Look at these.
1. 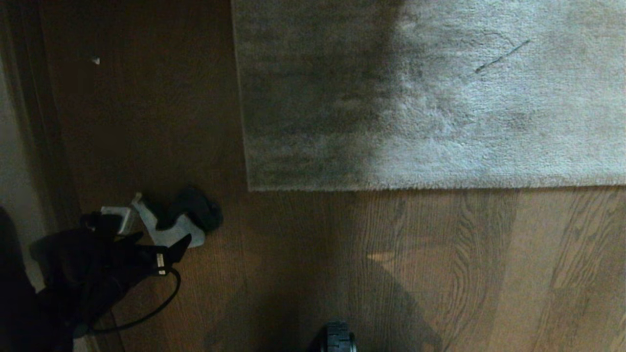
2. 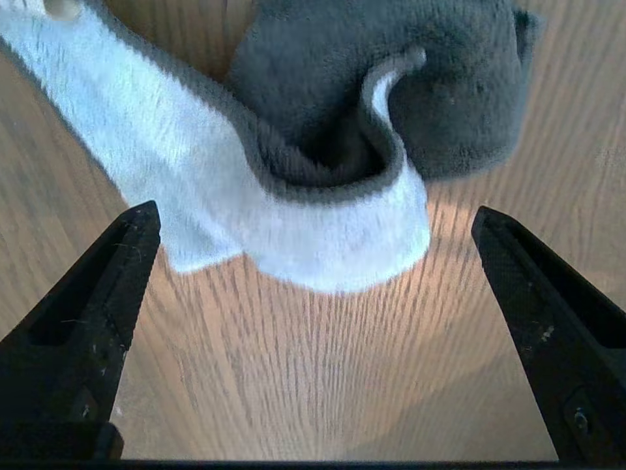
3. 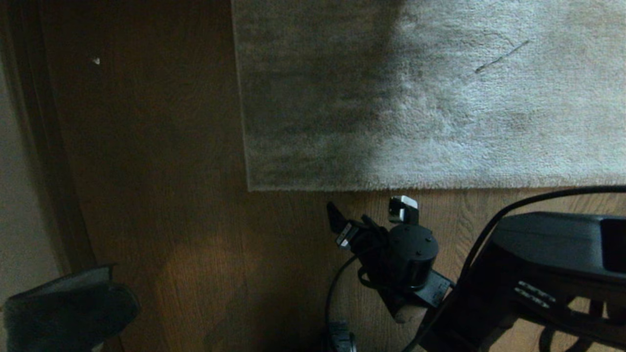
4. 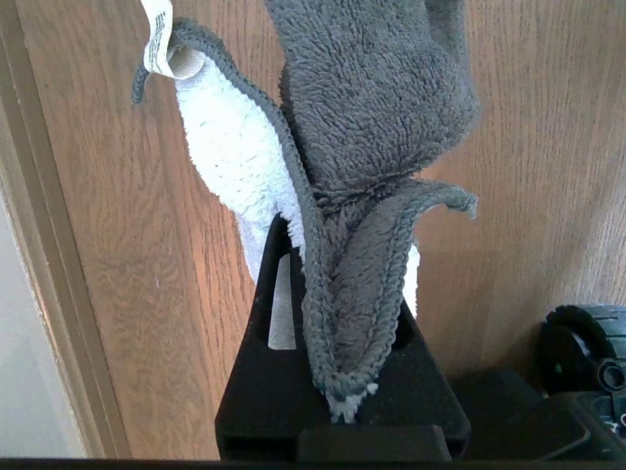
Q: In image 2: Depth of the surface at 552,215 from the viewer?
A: 21.5 centimetres
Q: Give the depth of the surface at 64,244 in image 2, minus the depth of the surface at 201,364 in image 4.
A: -34.7 centimetres
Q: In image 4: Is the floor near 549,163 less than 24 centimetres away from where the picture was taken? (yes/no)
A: no
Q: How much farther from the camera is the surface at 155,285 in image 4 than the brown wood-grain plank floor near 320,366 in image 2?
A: 21.4 centimetres
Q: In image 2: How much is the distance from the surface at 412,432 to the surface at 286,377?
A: 13.3 centimetres
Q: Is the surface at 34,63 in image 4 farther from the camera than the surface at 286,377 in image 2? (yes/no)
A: yes
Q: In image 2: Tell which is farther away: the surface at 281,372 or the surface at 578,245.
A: the surface at 281,372
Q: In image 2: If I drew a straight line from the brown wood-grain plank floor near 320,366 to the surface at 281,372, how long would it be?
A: 2.9 centimetres
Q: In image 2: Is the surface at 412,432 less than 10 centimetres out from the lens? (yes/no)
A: no
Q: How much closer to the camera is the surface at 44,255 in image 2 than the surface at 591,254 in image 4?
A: 30.4 centimetres
